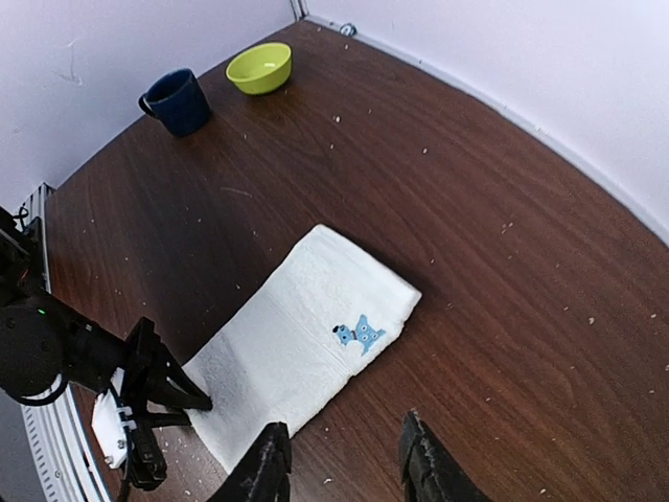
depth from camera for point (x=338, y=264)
35.6 centimeters
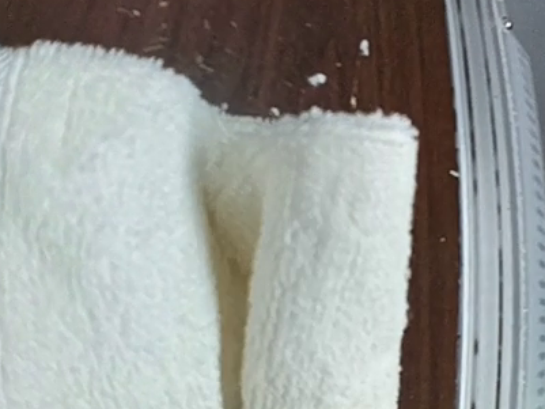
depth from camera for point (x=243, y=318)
7.9 centimeters
